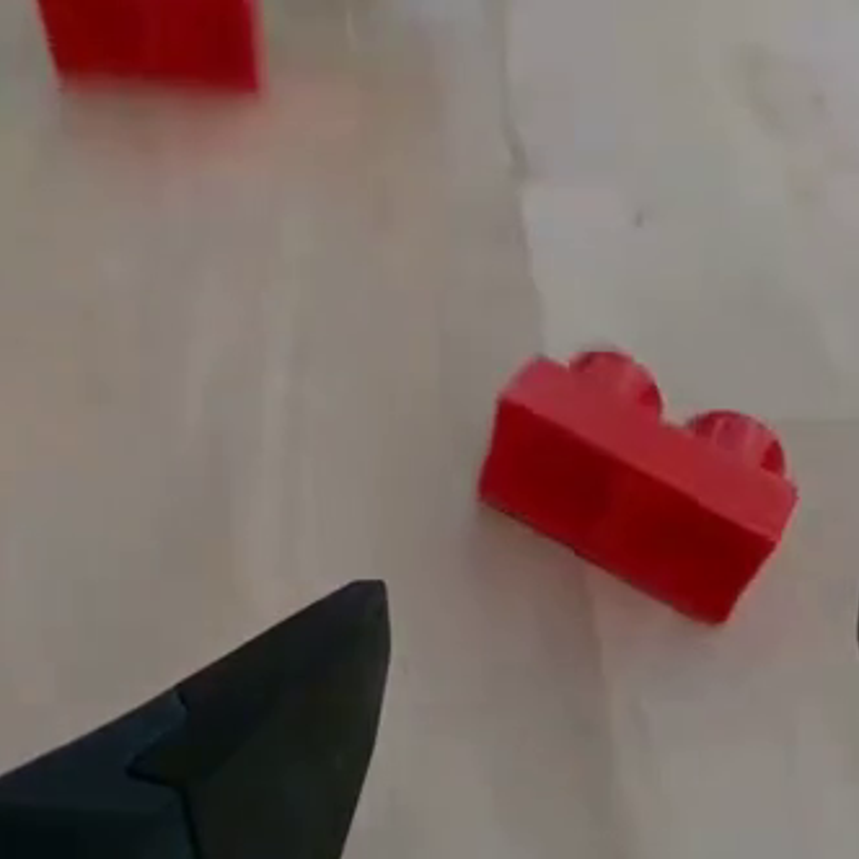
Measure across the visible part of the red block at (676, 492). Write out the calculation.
True span ≈ 6.3 cm
Opposite edges: (500, 396), (775, 546)
Span in pixels = sqrt((775 - 500)^2 + (546 - 396)^2) = 313 px
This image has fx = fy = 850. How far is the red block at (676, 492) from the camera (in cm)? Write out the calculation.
Distance = focal length * true span / span in pixels = 850 * 6.3 / 313 = 17.1 cm
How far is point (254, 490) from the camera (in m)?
0.19
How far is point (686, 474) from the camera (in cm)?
17.1
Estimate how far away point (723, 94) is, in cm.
33.3
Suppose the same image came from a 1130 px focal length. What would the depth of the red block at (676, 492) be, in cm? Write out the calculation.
Distance = focal length * true span / span in pixels = 1130 * 6.3 / 313 = 22.7 cm
